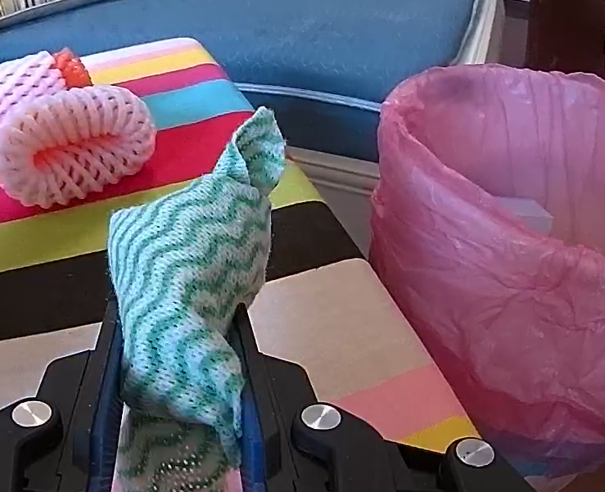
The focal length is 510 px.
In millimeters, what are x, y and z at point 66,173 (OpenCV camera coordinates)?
(-121, -37, 239)

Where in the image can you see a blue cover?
[294,1]

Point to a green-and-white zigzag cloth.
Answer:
(191,263)

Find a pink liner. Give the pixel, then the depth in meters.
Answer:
[556, 246], 0.169 meters

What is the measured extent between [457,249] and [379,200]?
75 mm

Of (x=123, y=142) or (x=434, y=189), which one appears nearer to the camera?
(x=434, y=189)

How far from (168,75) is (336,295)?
277mm

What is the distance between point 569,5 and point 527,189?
3524mm

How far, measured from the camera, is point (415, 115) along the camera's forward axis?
0.272 m

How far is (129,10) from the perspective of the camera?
3.732ft

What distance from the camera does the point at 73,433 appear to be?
7.3cm

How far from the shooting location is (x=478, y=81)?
323 mm

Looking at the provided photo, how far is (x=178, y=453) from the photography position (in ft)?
0.322

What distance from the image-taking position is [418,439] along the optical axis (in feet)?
0.503

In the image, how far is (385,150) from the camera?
9.41 inches

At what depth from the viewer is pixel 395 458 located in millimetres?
80

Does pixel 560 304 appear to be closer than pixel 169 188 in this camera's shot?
Yes

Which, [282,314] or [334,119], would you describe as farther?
[334,119]

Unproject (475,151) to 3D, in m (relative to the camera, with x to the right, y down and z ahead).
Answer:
(0.129, -0.065, 0.352)

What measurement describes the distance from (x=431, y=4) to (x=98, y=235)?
3.556 feet
